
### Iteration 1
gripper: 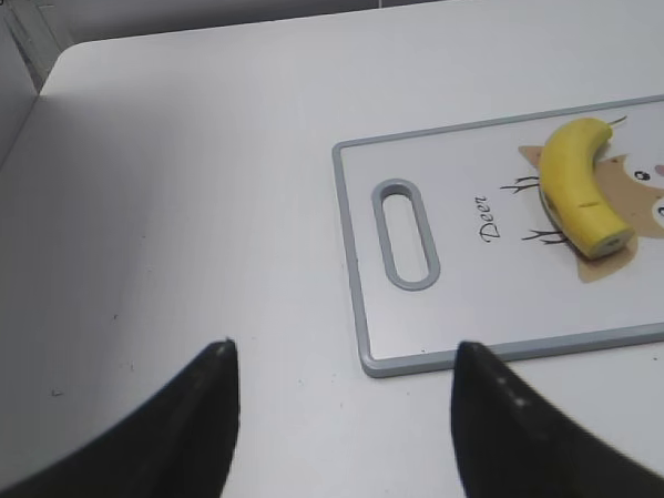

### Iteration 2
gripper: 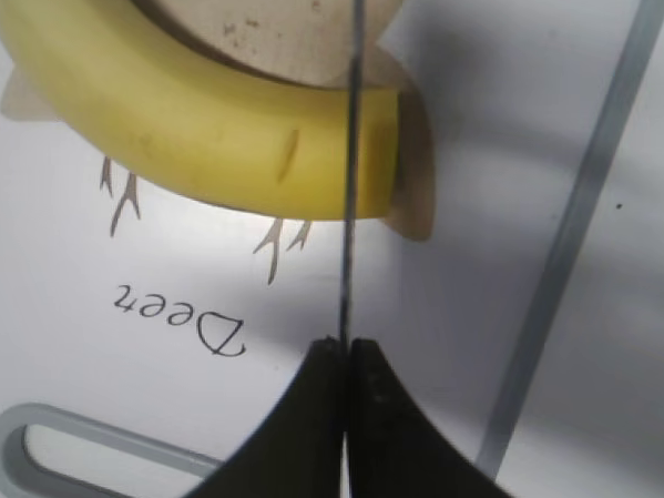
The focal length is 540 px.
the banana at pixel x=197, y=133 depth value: 13 centimetres
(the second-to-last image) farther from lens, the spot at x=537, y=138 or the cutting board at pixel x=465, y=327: The spot at x=537, y=138
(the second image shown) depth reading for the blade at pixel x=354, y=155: 13 centimetres
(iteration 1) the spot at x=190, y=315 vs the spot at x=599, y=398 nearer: The spot at x=599, y=398
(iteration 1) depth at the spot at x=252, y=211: 45 centimetres
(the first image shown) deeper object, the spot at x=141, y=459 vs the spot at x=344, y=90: The spot at x=344, y=90
